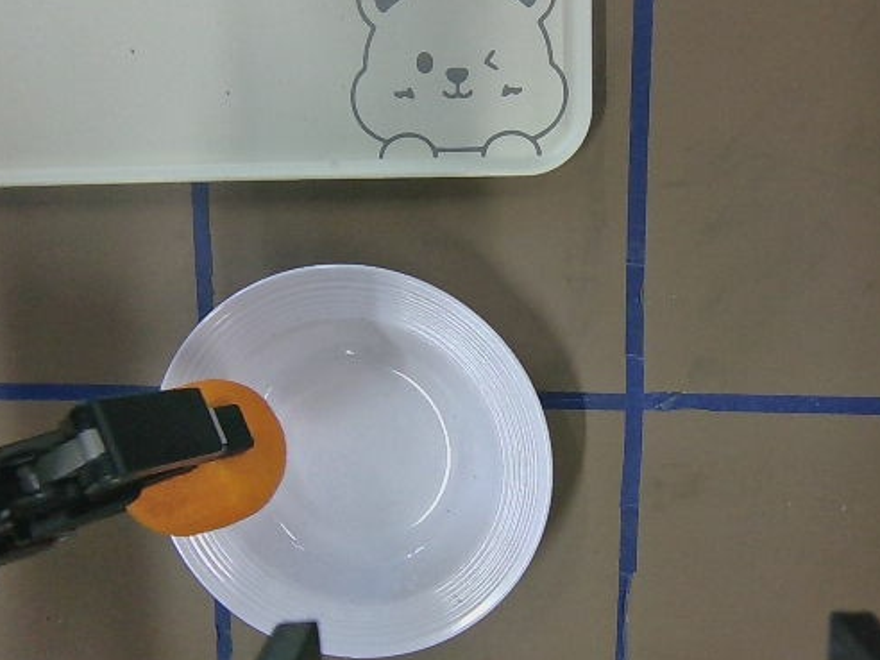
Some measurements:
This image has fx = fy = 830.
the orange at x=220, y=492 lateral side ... left
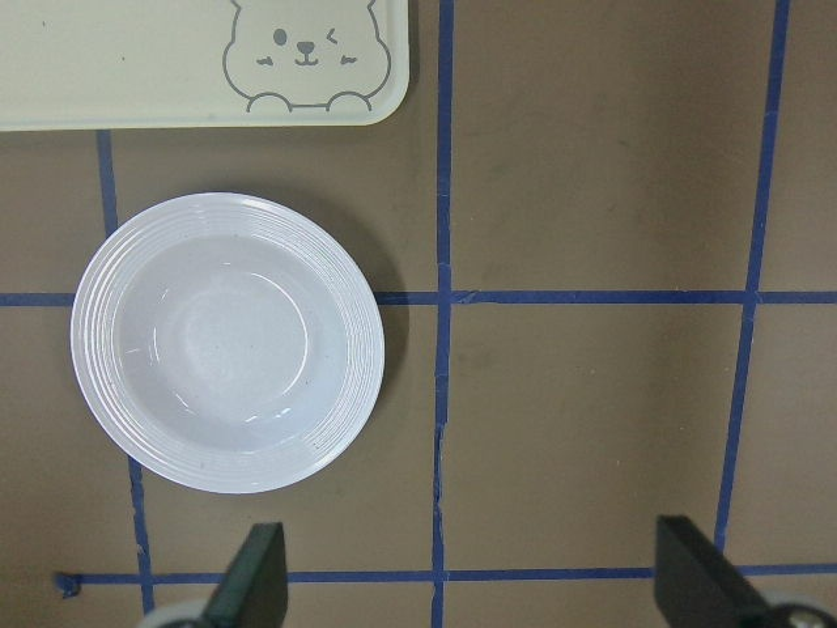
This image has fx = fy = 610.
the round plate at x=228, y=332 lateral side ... left
